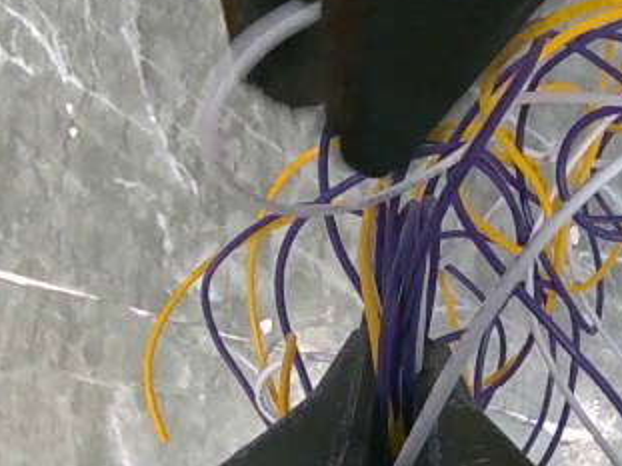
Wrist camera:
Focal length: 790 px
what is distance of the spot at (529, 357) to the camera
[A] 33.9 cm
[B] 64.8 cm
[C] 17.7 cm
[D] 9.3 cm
[A]
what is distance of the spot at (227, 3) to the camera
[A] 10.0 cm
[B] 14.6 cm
[A]
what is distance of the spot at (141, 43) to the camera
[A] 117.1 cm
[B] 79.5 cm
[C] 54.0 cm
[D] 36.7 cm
[D]
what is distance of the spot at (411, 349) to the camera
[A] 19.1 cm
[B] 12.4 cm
[B]
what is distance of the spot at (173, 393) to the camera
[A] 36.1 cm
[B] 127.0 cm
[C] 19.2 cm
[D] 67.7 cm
[A]
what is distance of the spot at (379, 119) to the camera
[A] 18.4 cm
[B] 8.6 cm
[B]
